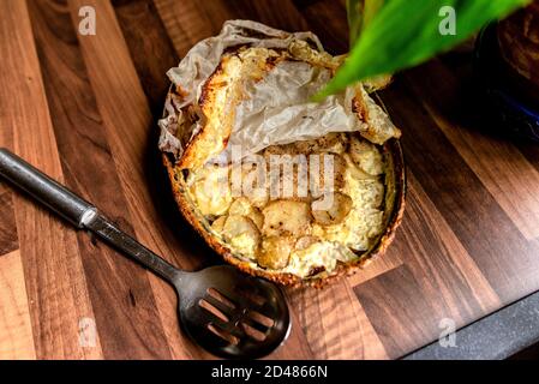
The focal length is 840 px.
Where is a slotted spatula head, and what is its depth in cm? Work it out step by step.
Pixel: (232, 312)
Opposite edges: (175, 286), (287, 335)
Size in the image = sqrt((287 - 175)^2 + (335 - 286)^2) = 122 px
Physical size ≈ 9.9 cm
Distance = focal length * physical size / size in the image = 840 * 9.9 / 122 = 68.2 cm
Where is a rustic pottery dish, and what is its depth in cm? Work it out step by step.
Pixel: (282, 131)
Opposite edges: (196, 47), (364, 265)
Size in the image = sqrt((364 - 196)^2 + (265 - 47)^2) = 275 px
Physical size ≈ 23.4 cm
Distance = focal length * physical size / size in the image = 840 * 23.4 / 275 = 71.5 cm
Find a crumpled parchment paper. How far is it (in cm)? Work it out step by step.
Pixel: (264, 97)
Opposite edges: (171, 93), (351, 100)
Size in the image = sqrt((351 - 171)^2 + (100 - 93)^2) = 180 px
Physical size ≈ 15.8 cm
Distance = focal length * physical size / size in the image = 840 * 15.8 / 180 = 73.7 cm
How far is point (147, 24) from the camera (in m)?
0.844
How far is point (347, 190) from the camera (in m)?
0.705
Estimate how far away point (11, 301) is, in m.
0.695
